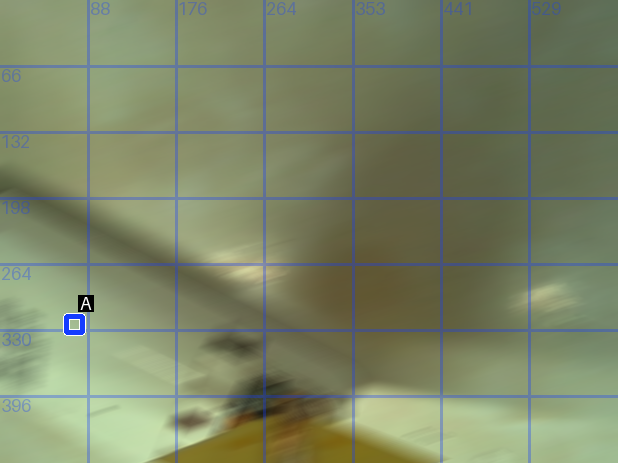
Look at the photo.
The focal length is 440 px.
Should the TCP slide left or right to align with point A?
Looks like left.
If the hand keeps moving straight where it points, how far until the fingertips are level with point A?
1.3 centimeters or so.
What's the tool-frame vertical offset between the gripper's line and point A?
Just 2.0 centimeters up.
